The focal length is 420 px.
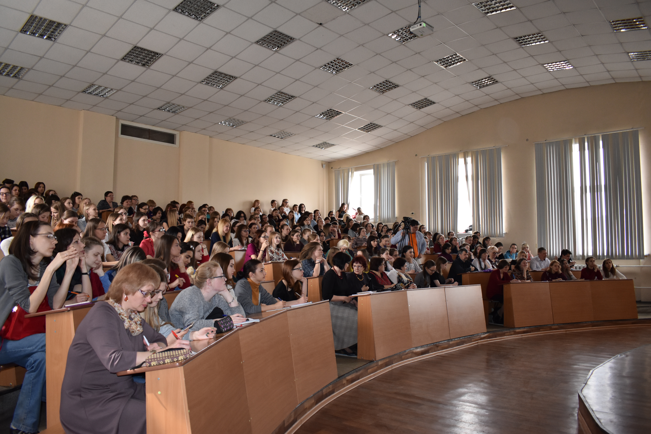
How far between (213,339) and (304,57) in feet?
21.8

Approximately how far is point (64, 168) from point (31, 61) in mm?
2694

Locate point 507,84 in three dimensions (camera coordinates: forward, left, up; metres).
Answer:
(10.06, -4.35, 3.17)

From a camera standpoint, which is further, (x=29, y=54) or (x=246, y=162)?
(x=246, y=162)

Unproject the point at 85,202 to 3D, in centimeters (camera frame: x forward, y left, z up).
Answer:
(708, 405, 25)

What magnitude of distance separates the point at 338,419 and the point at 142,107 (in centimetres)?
848

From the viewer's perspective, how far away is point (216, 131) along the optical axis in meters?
11.3

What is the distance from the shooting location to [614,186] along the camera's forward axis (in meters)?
9.70

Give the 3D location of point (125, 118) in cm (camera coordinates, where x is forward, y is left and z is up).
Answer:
(996, 474, 234)

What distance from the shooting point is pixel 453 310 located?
222 inches

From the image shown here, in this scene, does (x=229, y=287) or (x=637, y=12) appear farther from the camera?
(x=637, y=12)

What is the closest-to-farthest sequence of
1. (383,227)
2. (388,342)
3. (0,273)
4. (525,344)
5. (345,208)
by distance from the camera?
(0,273) < (388,342) < (525,344) < (383,227) < (345,208)

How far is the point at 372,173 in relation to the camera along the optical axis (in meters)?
14.3

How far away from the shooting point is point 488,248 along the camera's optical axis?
29.7 ft

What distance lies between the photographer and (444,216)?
12188mm

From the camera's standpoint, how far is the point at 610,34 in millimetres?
7504

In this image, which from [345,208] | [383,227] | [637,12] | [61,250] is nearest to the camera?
[61,250]

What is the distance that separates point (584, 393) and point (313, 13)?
19.7 ft

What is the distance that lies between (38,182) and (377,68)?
23.9ft

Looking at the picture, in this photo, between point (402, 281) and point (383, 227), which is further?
point (383, 227)

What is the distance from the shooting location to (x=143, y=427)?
6.38ft

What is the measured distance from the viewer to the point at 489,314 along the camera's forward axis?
714 centimetres

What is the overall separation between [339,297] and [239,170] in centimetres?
832
